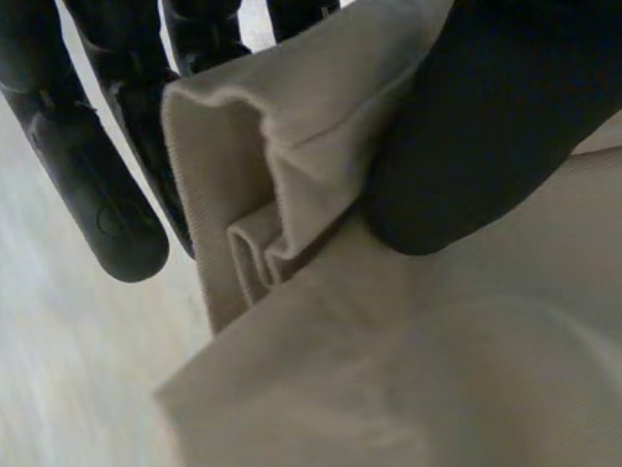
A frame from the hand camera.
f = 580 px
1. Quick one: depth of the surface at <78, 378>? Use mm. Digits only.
550
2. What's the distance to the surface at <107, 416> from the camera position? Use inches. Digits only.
20.8
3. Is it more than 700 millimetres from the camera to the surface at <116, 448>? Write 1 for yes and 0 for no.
0
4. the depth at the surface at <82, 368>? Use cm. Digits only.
55.2
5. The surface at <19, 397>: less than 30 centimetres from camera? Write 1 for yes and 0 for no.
0
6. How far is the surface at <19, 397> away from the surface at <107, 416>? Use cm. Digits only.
10.7
